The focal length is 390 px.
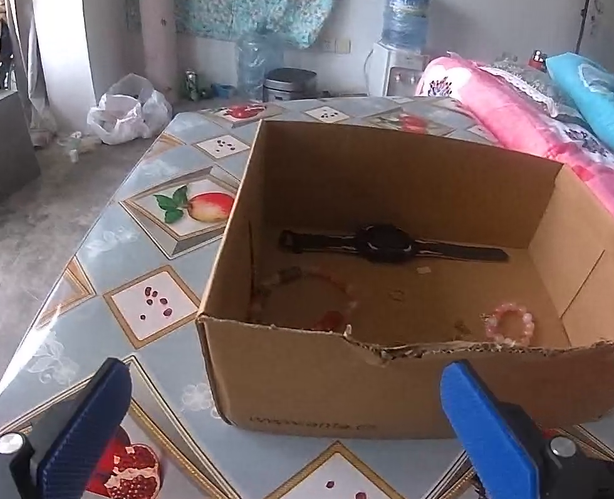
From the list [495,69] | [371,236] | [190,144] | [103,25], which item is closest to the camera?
[371,236]

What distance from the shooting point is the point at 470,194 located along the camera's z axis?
354 mm

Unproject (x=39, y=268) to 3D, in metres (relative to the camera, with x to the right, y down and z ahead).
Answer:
(-0.816, 0.055, 0.977)

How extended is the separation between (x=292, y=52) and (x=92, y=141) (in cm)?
123.1

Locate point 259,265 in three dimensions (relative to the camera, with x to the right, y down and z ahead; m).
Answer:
(-0.040, 0.013, 0.328)

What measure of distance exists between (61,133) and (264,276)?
1.921m

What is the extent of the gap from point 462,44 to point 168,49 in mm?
1739

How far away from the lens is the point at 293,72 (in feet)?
6.146

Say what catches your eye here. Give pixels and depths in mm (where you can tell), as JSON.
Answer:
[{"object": "open cardboard box", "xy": [407, 389], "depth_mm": 179}, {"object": "round table", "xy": [131, 277], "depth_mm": 319}, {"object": "pink bead bracelet", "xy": [510, 324]}, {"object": "larger multicoloured bead bracelet", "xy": [313, 295]}, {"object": "black wristwatch", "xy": [385, 242], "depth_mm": 357}]

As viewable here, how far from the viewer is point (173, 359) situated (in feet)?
0.861

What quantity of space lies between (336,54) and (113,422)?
92.16 inches

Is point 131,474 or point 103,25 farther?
point 103,25

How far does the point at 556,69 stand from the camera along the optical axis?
77.6 cm

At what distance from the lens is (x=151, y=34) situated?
1.702 meters

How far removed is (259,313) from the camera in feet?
0.978

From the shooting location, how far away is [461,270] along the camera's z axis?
14.00 inches

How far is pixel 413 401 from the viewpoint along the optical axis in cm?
18.7

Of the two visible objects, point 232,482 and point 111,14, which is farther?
point 111,14
